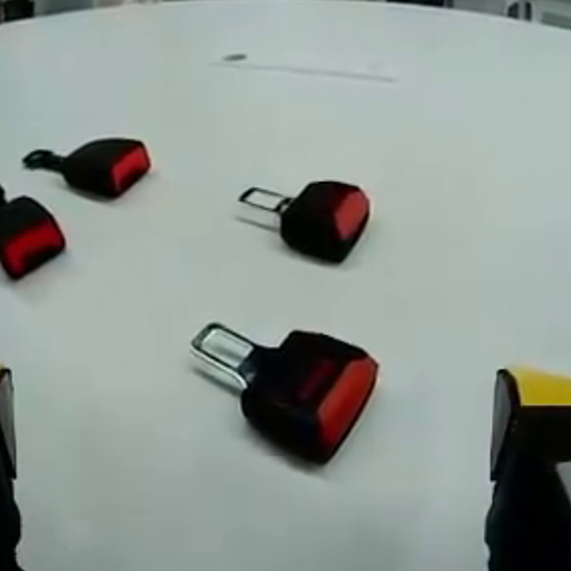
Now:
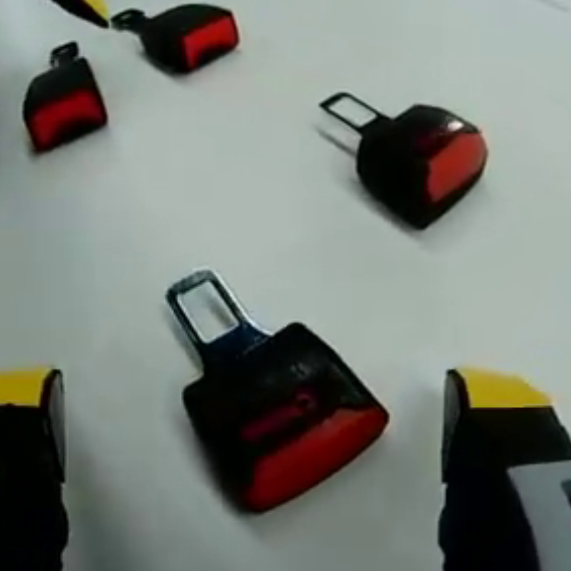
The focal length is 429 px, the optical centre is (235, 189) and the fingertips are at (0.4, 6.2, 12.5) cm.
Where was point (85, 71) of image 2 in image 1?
[34, 206]
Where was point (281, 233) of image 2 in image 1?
[246, 290]
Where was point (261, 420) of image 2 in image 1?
[306, 383]
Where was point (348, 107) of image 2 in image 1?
[259, 197]
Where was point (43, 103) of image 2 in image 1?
[9, 238]
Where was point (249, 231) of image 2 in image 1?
[222, 295]
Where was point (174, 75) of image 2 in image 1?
[106, 200]
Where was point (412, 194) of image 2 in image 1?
[328, 242]
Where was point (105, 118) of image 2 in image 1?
[64, 242]
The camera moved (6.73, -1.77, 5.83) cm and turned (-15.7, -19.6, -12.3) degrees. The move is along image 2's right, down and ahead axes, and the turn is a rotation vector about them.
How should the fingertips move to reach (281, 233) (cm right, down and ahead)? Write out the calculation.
Match in image 1: (246, 290)
Lens distortion: small
Corrected for the turn = (246, 290) rotated by (15.7, 19.6, 12.3) degrees = (387, 189)
Disparity in x = 387 - 281 = 106 px
Pixels from centre = 387 - 235 = 152 px
Depth = (focal length × move right - pixels from centre × move ahead) / disparity = (429 × 6.73 - 152 × 5.83) / 106 = (2887.17 - 886.16) / 106 = 2001.01 / 106 = 18.9 cm
Right of the camera = (x - centre x) × depth / focal length = (281 - 235) × 18.9 / 429 = 2.0 cm
Down from the camera = (y - centre y) × depth / focal length = (233 - 189) × 18.9 / 429 = 1.9 cm
Offset = (right, down, depth) - fingertips = (2.0, 1.9, 18.9) - (0.4, 6.2, 12.5) = (1.6, -4.3, 6.4) cm
Between the fingers? no
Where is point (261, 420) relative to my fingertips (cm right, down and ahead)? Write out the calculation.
Match in image 1: (306, 383)
Lens distortion: large, but it mostly cancels out here
Corrected for the turn = (306, 383) rotated by (15.7, 19.6, 12.3) degrees = (424, 293)
Disparity in x = 424 - 261 = 163 px
Pixels from centre = 424 - 235 = 189 px
Depth = (focal length × move right - pixels from centre × move ahead) / disparity = (429 × 6.73 - 189 × 5.83) / 163 = (2887.17 - 1101.87) / 163 = 1785.3 / 163 = 11.0 cm
Right of the camera ≈ 0.7 cm
Down from the camera ≈ 6.6 cm
Offset = (right, down, depth) - fingertips = (0.7, 6.6, 11.0) - (0.4, 6.2, 12.5) = (0.3, 0.4, -1.5) cm
Between the fingers? yes
